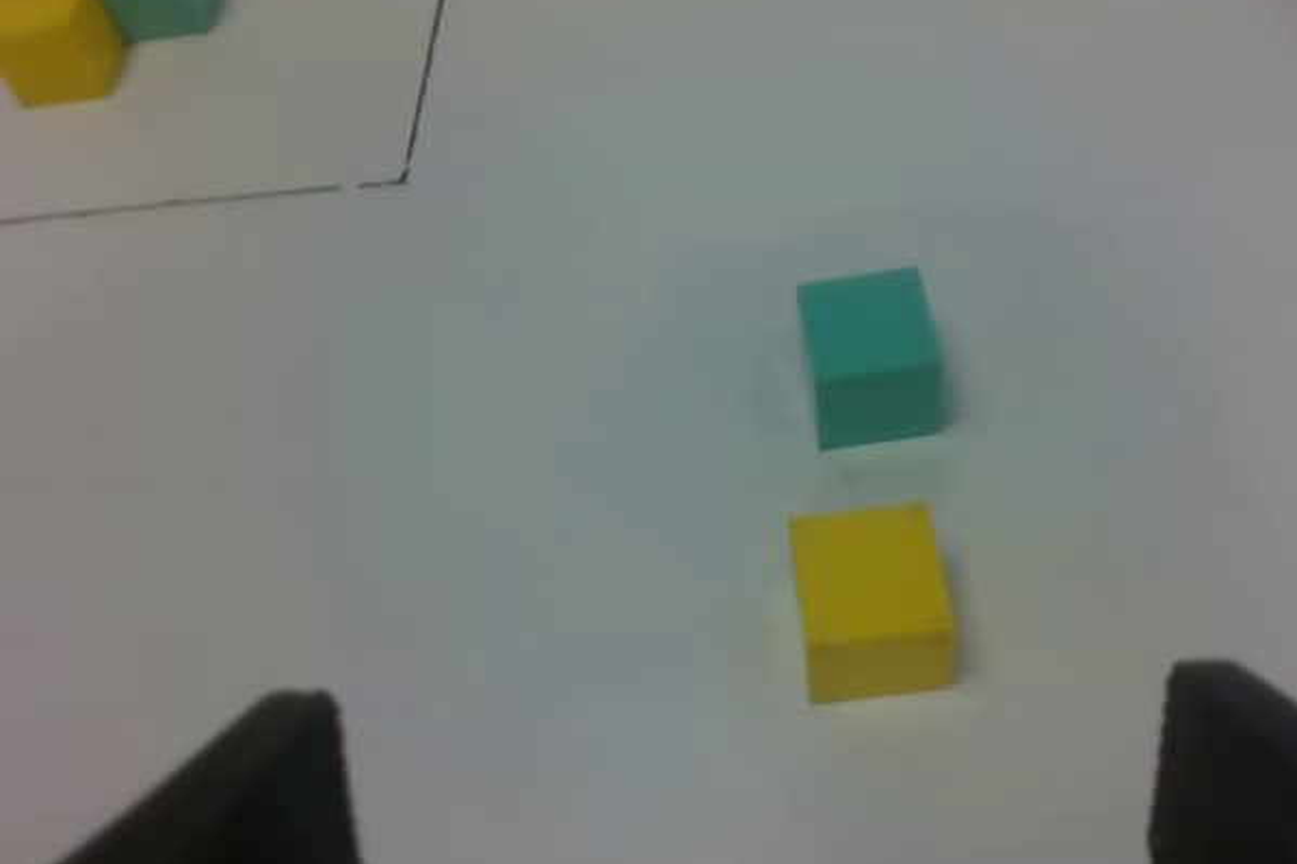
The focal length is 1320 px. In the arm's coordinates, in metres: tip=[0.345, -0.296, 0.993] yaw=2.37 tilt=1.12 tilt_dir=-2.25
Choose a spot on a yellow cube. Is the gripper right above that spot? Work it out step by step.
Yellow cube: at (871, 598)
Spot straight below the gripper: below the picture
Error right in the picture: about 0.017 m
Error up in the picture: about 0.128 m
Picture right, in the arm's axes = (cos(yaw), sin(yaw)) = (cos(2.37), sin(2.37)) = (-0.717, 0.697)
Picture up, in the arm's axes = (-sin(yaw), cos(yaw)) = (-0.697, -0.717)
Move = error right * picture right + error up * picture up = 0.017 * (-0.717, 0.697) + 0.128 * (-0.697, -0.717) = (-0.101, -0.080) m
Target = tip + move = (0.345, -0.296) + (-0.101, -0.080) = (0.244, -0.376) m
Distance to move = sqrt((-0.101)^2 + (-0.080)^2) = 0.129 m
Lined up (within 0.02 m)? 0.129 >= 0.02, so no
